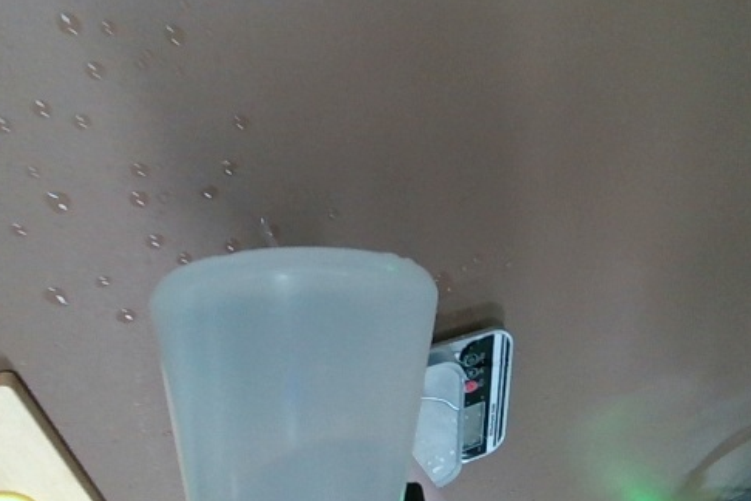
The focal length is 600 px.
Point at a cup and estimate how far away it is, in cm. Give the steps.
Location: (295, 345)
Opposite edges: (180, 454), (410, 454)
Size in pixels = 410 − 180 = 230 px
Physical size ≈ 5.2 cm
Distance = focal length × physical size / size in pixels = 600 × 5.2 / 230 = 13.6 cm
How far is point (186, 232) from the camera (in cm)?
37.2
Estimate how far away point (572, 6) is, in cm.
37.8
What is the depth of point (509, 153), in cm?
42.0
